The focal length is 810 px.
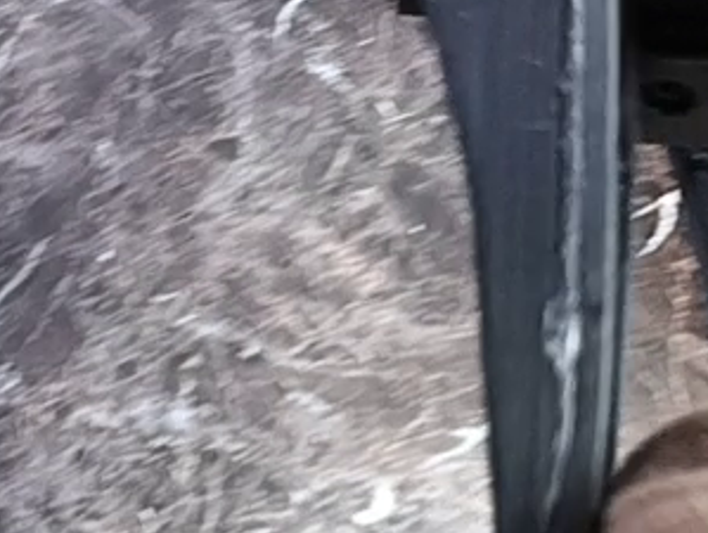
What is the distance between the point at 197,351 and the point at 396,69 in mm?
200

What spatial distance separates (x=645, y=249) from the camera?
0.394 meters

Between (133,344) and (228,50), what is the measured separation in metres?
0.175

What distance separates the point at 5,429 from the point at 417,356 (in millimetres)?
163

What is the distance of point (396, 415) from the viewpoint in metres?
0.310

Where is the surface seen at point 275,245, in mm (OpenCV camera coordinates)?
(-33, -9, 344)

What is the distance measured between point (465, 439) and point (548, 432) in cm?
26.5

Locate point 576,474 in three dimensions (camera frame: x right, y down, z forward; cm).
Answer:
(1.5, 1.4, 5.3)

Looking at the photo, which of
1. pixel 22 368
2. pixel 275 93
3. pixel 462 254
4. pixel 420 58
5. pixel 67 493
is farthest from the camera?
pixel 420 58

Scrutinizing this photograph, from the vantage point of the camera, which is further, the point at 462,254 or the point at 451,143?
the point at 451,143

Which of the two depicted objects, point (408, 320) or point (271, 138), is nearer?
point (408, 320)

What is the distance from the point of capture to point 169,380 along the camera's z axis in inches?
11.73

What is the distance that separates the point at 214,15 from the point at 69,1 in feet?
0.260

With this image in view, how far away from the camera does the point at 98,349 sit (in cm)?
29.9

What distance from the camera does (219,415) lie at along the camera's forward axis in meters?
0.294

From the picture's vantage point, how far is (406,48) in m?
0.441

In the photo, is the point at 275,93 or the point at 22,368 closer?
the point at 22,368

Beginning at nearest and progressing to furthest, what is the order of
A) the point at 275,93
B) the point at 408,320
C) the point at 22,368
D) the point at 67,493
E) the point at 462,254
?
1. the point at 67,493
2. the point at 22,368
3. the point at 408,320
4. the point at 462,254
5. the point at 275,93

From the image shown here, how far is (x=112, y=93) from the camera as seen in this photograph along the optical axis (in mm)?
375

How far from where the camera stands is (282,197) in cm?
36.0

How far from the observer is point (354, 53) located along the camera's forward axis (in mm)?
429

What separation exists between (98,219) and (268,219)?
73mm

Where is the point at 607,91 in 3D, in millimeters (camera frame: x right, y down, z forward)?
(18, -13, 55)
